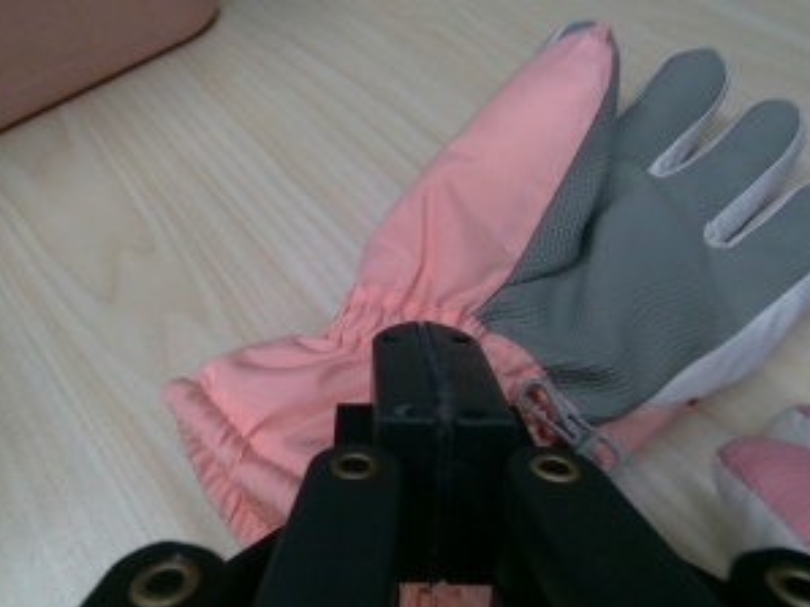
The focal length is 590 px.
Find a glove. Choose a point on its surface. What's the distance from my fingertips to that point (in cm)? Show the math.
Where the fingertips would meet: pixel (407, 360), depth ≈ 11.2 cm
Glove: pixel (574, 240), depth ≈ 14.9 cm
Forward = object depth − fingertip depth = 14.9 − 11.2 = 3.7 cm
Right of the fingertips ≈ 4.5 cm
Down from the fingertips ≈ -2.8 cm
Total distance = √(forward² + right² + down²) = √(3.7² + 4.5² + (-2.8)²) = 6.5 cm
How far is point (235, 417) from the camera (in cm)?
13.0
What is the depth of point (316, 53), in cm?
26.4
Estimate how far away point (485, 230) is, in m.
0.151
